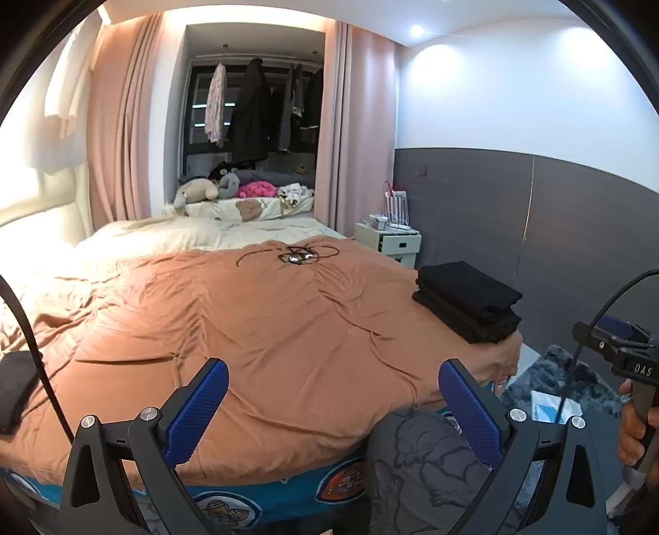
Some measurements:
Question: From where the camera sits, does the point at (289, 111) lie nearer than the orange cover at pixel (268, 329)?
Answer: No.

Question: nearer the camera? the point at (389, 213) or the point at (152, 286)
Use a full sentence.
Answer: In the depth comparison of the point at (389, 213) and the point at (152, 286), the closer one is the point at (152, 286).

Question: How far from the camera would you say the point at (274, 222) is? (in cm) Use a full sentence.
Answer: The camera sees the point at (274, 222) at a depth of 167.0 cm.

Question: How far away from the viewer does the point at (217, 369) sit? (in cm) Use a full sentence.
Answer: The point at (217, 369) has a depth from the camera of 9.8 cm.

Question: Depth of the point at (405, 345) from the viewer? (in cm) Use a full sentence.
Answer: The point at (405, 345) sits 54.5 cm from the camera.

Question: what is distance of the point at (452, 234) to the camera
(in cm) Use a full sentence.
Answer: The z-distance from the camera to the point at (452, 234) is 160.8 cm.

